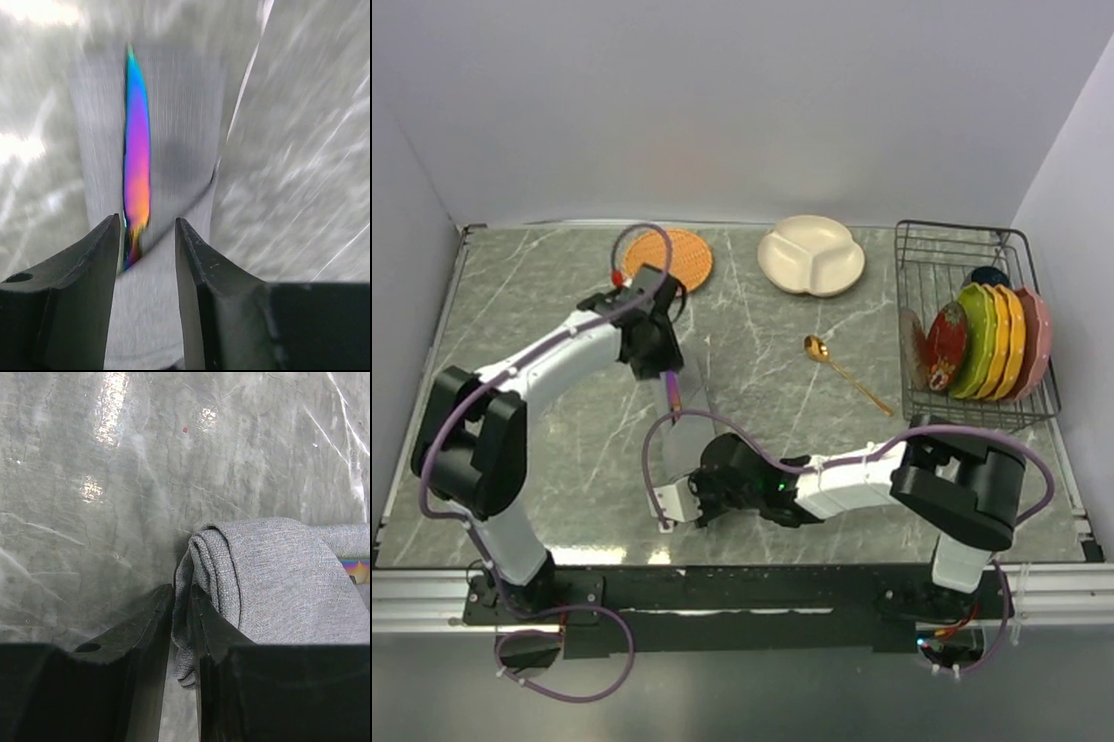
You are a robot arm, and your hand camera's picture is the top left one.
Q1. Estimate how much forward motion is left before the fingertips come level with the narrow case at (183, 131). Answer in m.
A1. about 0.078m

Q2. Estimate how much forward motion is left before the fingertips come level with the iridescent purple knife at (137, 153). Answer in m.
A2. about 0.065m

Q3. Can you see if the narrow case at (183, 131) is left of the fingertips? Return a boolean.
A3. false

